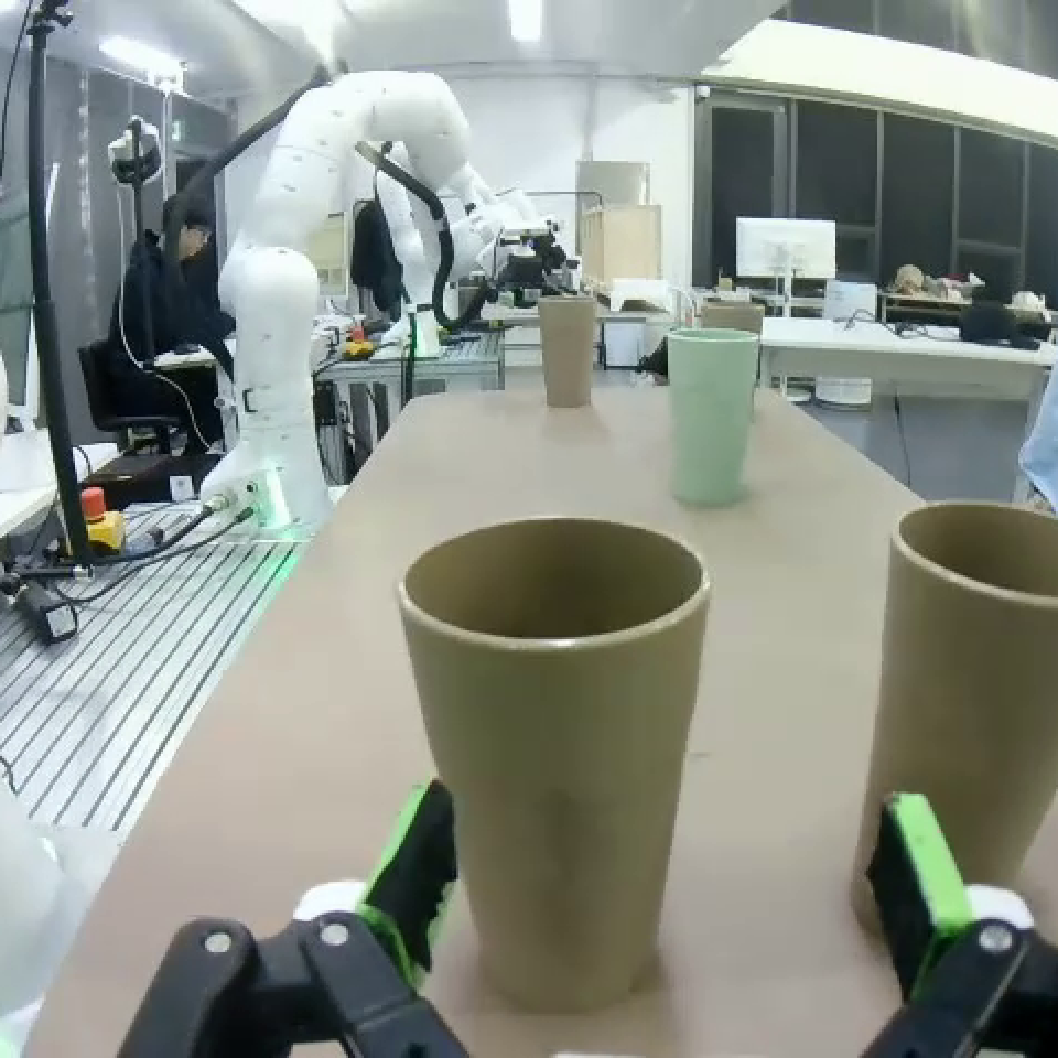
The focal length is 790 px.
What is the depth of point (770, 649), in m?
0.50
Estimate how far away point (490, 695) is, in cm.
18.8
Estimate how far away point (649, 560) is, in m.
0.25
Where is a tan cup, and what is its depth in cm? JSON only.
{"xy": [549, 752], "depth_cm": 19.2}
